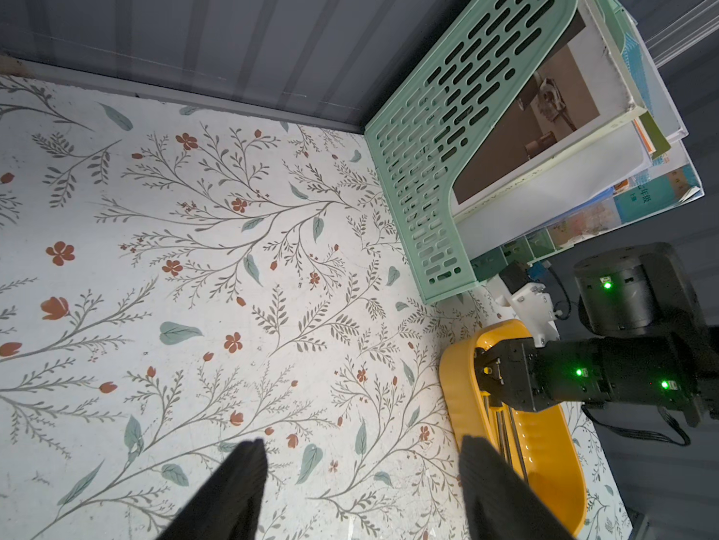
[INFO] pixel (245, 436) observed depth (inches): 10.8
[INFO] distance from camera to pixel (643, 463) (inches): 23.5
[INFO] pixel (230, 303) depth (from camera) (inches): 11.8
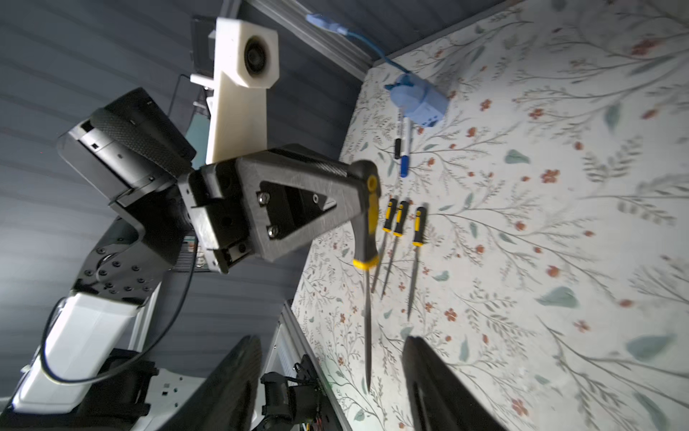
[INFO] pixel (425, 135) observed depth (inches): 17.8
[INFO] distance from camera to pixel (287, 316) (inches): 29.9
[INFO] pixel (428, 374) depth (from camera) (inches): 2.9
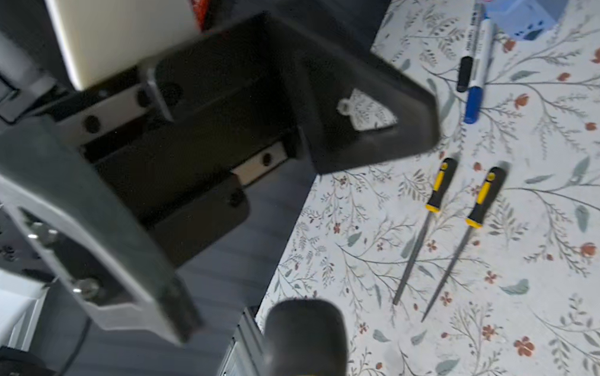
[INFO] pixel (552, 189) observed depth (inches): 14.5
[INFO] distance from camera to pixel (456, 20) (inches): 21.7
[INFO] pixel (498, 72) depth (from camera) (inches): 18.4
